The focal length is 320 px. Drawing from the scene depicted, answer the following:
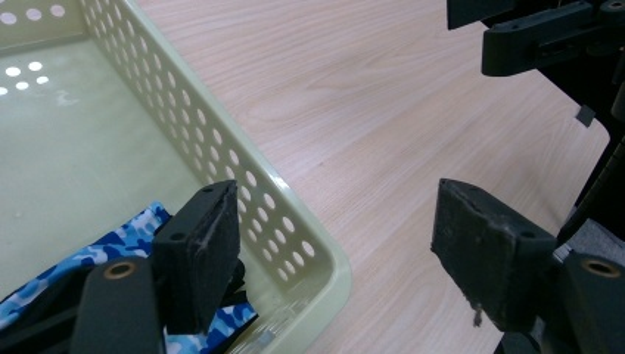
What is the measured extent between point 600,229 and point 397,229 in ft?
5.021

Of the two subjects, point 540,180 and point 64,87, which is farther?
point 540,180

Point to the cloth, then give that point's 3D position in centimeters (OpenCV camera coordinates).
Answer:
[126,238], at (-10.3, 3.4, 17.6)

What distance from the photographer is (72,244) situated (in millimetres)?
184

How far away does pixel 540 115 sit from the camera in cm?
41.1

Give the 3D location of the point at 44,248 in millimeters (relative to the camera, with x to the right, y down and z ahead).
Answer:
(-151, 40, 179)

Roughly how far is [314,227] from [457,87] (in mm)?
327

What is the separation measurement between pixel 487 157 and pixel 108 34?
0.357m

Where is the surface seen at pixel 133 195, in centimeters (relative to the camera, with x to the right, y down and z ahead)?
(-11.7, 1.2, 20.8)

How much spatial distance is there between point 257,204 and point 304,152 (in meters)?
0.106

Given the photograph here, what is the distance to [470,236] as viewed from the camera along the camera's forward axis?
0.257 ft

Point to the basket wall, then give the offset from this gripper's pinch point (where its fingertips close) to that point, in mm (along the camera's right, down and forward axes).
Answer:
(223, 148), offset (-57, -23, 57)

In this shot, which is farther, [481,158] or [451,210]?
[481,158]

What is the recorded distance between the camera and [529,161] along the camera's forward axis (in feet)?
1.171

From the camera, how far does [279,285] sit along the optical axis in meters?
0.199

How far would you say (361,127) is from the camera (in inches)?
11.96

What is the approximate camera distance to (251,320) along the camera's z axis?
17.7 cm

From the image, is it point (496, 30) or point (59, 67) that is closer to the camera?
point (496, 30)

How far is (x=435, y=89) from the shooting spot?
1.215 feet
